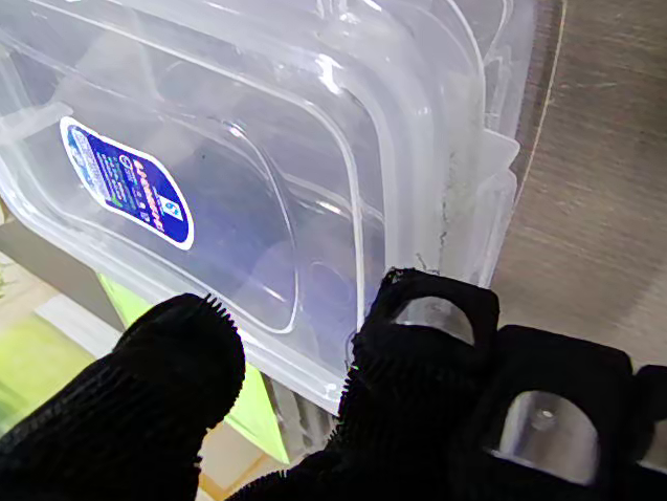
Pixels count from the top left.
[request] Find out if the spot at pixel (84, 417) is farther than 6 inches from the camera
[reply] nope
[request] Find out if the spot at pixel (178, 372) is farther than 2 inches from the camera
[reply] yep
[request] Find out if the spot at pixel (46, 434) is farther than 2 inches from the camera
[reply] yep
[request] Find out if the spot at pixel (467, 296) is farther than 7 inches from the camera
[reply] nope
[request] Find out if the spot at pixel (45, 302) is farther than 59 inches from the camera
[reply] nope
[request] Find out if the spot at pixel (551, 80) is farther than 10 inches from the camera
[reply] nope
